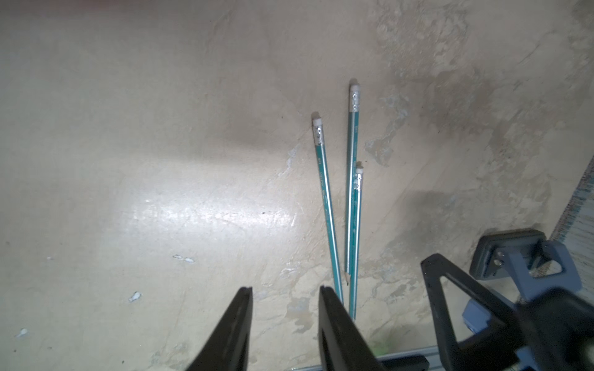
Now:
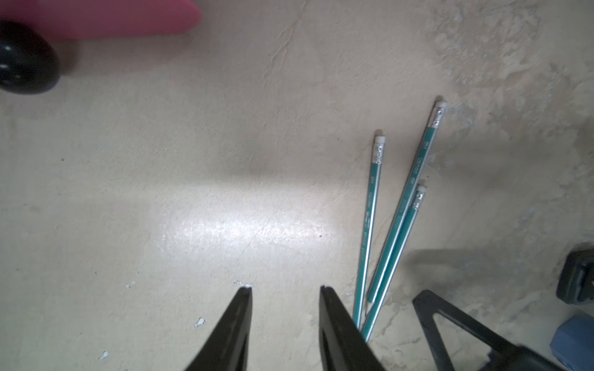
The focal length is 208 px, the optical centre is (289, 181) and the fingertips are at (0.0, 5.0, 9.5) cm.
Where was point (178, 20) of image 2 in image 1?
out of view
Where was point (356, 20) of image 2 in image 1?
out of view
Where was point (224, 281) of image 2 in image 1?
[162, 254]
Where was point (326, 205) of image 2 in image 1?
[269, 182]
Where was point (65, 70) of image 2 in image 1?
out of view
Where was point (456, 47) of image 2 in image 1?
[395, 40]
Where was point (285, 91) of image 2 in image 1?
[228, 62]
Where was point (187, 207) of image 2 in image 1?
[118, 176]
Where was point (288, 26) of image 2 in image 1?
out of view
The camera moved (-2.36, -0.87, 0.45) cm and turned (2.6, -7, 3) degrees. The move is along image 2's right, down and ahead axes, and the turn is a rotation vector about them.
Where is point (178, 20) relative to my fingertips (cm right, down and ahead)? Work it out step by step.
Same point in image 1: out of view, so can't triangulate
Depth: about 10.9 cm
Right of the camera: about -5.8 cm
Down from the camera: about -7.9 cm
Offset = (right, down, depth) - fingertips = (-5.8, -7.9, 10.9) - (0.0, 5.0, 9.5) = (-5.8, -12.9, 1.4) cm
Would closing now pinch that exact spot? no
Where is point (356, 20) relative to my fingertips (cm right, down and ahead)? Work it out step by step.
Same point in image 1: out of view, so can't triangulate
Depth: about 13.2 cm
Right of the camera: about 4.2 cm
Down from the camera: about -9.6 cm
Offset = (right, down, depth) - fingertips = (4.2, -9.6, 13.2) - (0.0, 5.0, 9.5) = (4.2, -14.6, 3.7) cm
Would closing now pinch that exact spot? no
